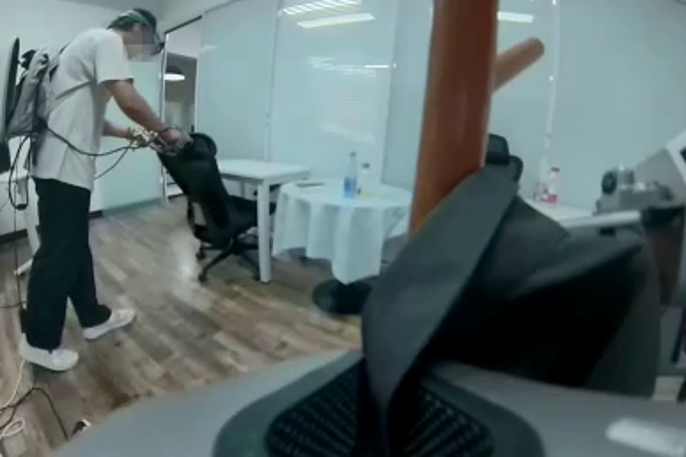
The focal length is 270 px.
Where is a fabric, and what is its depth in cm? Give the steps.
Position in the image: (319, 222)
Endpoints: (276, 225), (389, 237)
Size in the image = sqrt((389 - 276)**2 + (237 - 225)**2) = 114 px
True size ~ 56.6 cm
Depth = focal length * true size / size in the image = 270 * 56.6 / 114 = 134.1 cm
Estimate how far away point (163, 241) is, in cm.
227.2
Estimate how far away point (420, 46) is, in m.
1.68
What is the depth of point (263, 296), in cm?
167.8
